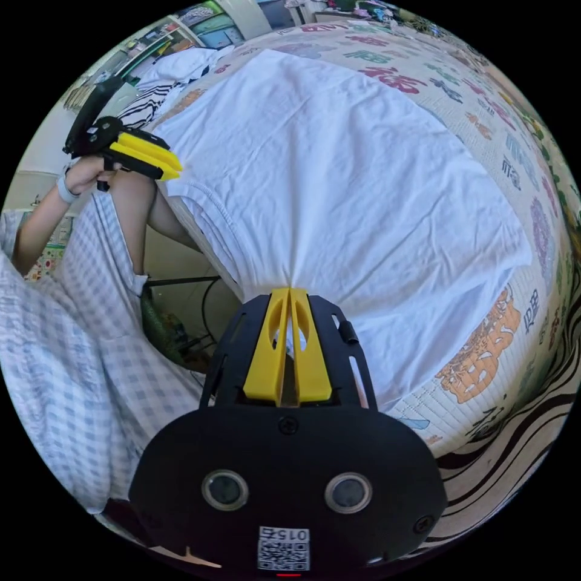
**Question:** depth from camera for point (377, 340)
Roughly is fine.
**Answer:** Estimated at 0.18 metres.

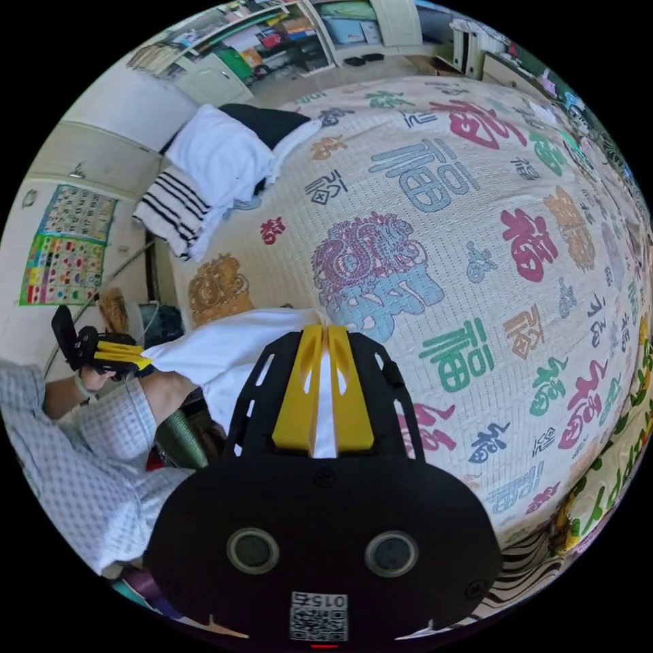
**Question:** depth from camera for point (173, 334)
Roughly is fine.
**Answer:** Estimated at 1.03 metres.

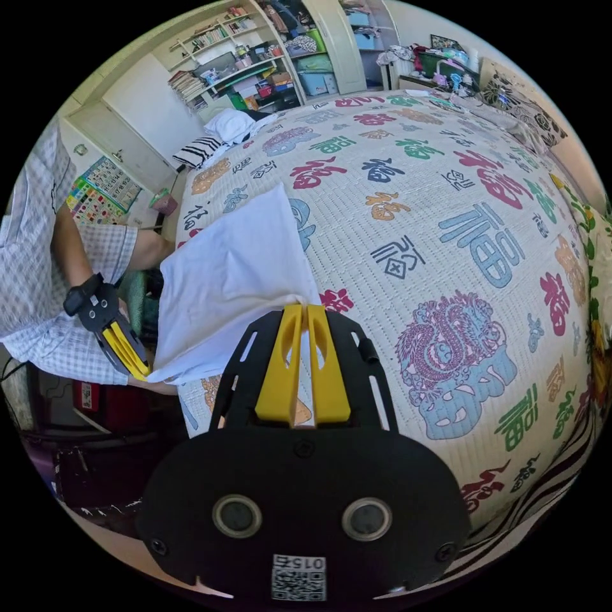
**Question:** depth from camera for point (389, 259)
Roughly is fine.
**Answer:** Estimated at 0.24 metres.

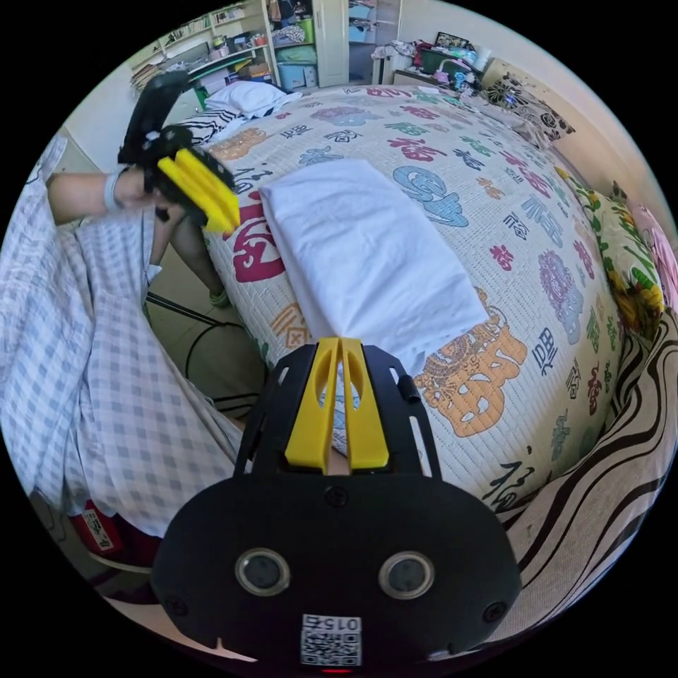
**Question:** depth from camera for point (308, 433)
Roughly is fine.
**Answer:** Estimated at 0.07 metres.

